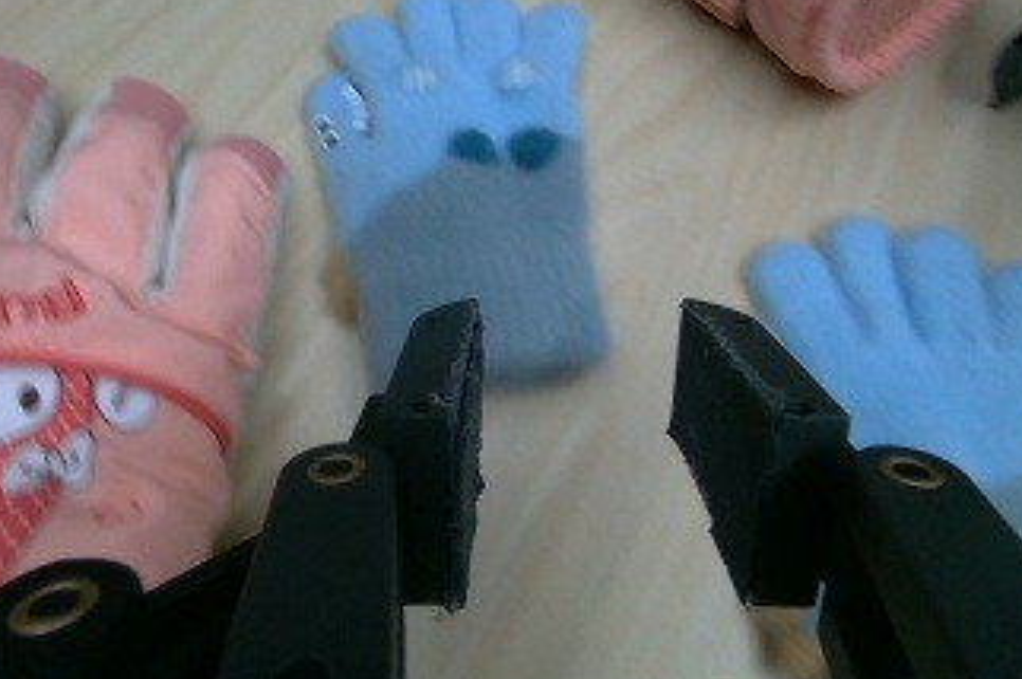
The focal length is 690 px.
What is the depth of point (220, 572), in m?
0.065
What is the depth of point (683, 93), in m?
0.207
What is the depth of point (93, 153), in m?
0.156
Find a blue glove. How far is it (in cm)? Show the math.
Pixel: (468, 172)
Opposite edges: (325, 198), (584, 177)
Span in the image = √((584 - 325)² + (198 - 177)²) = 260 px
Physical span ≈ 6.8 cm
Distance from the camera = focal length · physical span / span in the image = 690 · 6.8 / 260 = 18.0 cm
